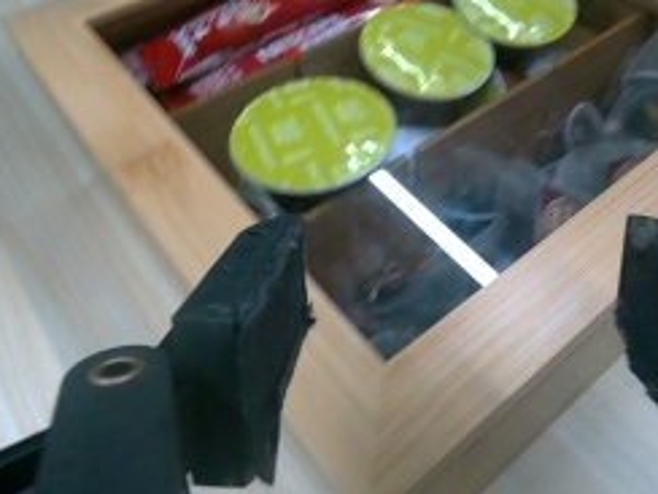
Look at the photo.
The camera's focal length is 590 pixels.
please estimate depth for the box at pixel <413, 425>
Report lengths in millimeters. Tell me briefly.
It's about 122 mm away.
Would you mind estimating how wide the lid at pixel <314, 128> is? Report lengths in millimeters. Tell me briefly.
52 mm, roughly.
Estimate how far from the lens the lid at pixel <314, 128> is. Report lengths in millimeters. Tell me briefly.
It's about 188 mm away.
